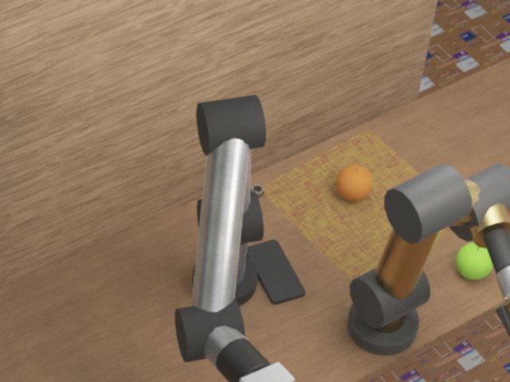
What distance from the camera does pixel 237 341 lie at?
2.66m

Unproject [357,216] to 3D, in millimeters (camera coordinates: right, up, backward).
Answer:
(203, -50, -3186)

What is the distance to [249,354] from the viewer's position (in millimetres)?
2640

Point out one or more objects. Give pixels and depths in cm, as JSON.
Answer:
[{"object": "phone", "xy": [275, 272], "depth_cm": 306.5}]

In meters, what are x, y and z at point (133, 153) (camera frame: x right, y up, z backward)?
(-0.259, 0.079, -3.424)

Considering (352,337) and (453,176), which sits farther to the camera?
(352,337)

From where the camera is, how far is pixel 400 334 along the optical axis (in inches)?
116.29

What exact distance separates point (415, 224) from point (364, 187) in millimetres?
531

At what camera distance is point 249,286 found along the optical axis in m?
3.00

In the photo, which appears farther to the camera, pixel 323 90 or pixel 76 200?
pixel 323 90

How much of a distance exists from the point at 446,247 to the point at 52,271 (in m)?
0.77

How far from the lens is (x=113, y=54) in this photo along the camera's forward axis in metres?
3.17

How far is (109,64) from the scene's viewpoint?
3.18 meters

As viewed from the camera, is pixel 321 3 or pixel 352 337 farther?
pixel 321 3

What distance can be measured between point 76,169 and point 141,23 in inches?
14.75

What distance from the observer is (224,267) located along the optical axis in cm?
271.4

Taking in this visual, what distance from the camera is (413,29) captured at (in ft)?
12.23

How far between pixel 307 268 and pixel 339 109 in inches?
30.41
